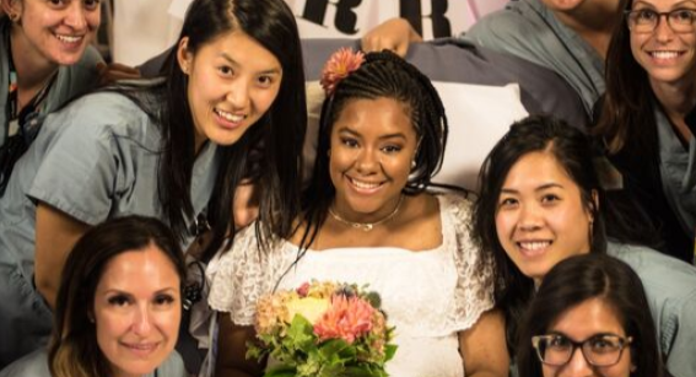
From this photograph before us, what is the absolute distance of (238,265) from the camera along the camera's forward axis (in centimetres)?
286

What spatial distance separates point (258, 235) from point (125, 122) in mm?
426

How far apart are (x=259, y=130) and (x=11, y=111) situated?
59 centimetres

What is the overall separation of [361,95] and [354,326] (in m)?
0.60

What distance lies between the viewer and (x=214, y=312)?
2.94m

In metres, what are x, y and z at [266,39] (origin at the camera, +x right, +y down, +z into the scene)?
(-0.18, -0.33, 2.64)

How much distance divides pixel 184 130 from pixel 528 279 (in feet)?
2.88

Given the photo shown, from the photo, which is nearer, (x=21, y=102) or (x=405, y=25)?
(x=21, y=102)

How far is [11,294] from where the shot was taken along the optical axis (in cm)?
279

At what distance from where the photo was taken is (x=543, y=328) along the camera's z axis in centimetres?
235

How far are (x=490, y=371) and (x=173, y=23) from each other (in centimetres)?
170

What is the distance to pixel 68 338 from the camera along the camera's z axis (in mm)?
2390

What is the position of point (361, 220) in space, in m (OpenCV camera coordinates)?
(0.03, 0.08, 2.89)

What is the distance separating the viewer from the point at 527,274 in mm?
2719

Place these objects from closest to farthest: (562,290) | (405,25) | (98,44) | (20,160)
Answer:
(562,290)
(20,160)
(405,25)
(98,44)

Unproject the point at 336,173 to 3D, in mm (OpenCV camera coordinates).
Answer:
(-26, -34, 2807)

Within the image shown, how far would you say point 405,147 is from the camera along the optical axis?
9.14ft

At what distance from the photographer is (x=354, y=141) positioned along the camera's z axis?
277cm

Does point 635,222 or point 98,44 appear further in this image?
point 98,44

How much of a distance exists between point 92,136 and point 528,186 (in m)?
0.97

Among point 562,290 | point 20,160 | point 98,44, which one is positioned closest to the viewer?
point 562,290

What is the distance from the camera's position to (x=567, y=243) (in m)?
2.69

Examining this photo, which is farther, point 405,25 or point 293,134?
point 405,25
